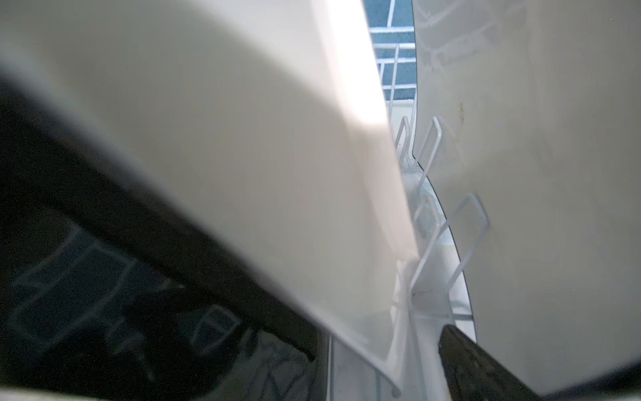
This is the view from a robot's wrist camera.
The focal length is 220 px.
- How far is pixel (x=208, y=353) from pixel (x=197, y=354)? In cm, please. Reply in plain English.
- The segment joining pixel (x=208, y=353) and pixel (x=197, y=354) has a length of 0.8 cm.
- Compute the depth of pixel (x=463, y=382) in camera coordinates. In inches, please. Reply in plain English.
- Along the camera's viewing axis, pixel (x=463, y=382) is 2.9 in out.
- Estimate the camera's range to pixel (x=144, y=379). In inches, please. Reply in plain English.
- Pixel (x=144, y=379) has a depth from the camera of 4.7 in.
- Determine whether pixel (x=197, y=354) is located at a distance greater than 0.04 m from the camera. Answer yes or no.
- Yes.
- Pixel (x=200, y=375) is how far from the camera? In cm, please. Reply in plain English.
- The camera sees pixel (x=200, y=375) at a depth of 8.3 cm.
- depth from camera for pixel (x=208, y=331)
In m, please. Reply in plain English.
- The depth of pixel (x=208, y=331) is 0.125 m.
